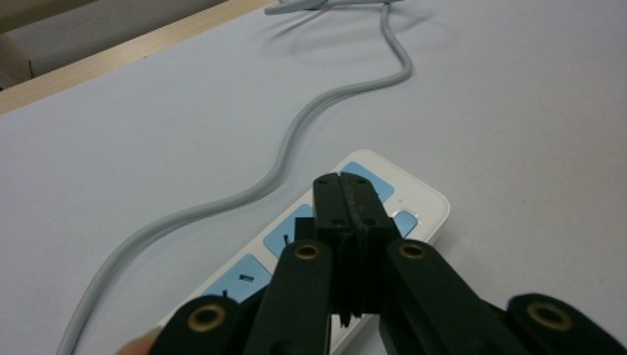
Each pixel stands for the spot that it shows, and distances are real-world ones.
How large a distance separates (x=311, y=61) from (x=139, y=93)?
17.5cm

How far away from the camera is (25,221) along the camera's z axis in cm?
24.0

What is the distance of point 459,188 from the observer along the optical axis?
0.220m

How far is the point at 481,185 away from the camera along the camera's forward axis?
0.220m

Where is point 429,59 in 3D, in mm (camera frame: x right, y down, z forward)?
(111, -113, 306)

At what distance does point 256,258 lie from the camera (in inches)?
6.80

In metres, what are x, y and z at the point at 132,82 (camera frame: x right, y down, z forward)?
(-0.189, -0.100, 0.332)

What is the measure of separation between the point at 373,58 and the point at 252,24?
160mm

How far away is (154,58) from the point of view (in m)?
0.354

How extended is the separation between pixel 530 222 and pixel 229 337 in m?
0.211

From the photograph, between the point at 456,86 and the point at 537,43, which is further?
the point at 537,43

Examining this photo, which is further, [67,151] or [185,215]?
[67,151]

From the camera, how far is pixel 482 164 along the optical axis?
0.230m

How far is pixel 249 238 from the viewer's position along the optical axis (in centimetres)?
21.3

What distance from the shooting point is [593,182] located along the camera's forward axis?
21.3 centimetres

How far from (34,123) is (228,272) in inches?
11.07

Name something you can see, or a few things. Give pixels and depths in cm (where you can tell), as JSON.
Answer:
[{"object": "cord", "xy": [293, 129]}, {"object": "power strip", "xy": [413, 203], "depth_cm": 18.5}]

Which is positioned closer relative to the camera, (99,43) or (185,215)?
(185,215)
